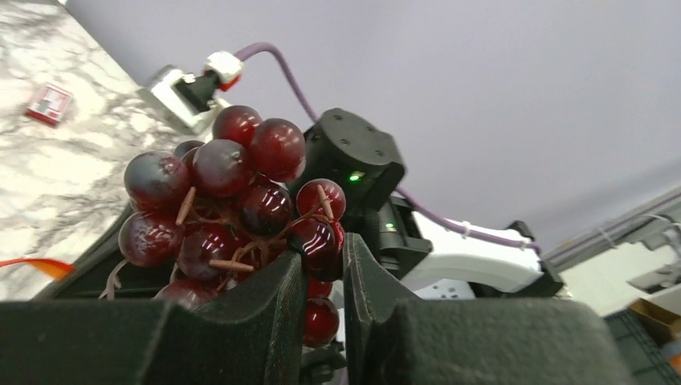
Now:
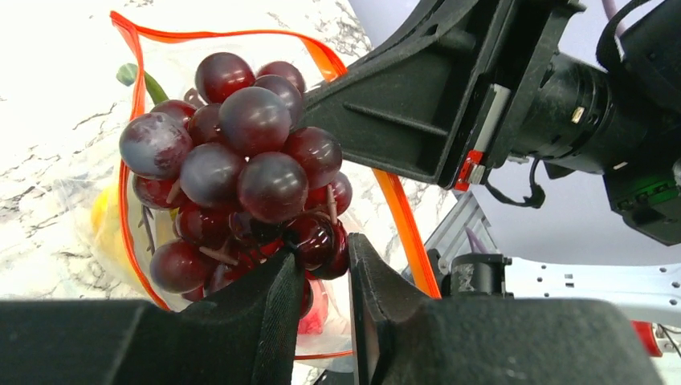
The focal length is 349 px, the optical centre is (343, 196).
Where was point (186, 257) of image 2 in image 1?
moved
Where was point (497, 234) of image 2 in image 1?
hidden
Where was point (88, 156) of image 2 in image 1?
out of view
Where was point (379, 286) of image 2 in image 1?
on the gripper
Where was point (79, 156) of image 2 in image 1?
out of view
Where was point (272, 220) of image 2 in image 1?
moved
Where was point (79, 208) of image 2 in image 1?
out of view
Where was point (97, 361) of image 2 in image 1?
on the gripper
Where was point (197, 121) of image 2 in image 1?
moved
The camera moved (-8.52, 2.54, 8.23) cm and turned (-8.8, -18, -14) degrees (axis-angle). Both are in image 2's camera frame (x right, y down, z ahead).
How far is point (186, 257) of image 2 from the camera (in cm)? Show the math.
Match in image 1: it moved, so can't triangulate
Depth by eye ≈ 12.5 cm
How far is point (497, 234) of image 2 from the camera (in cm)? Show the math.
Match in image 1: hidden, so can't triangulate
Depth by eye ≈ 75.6 cm
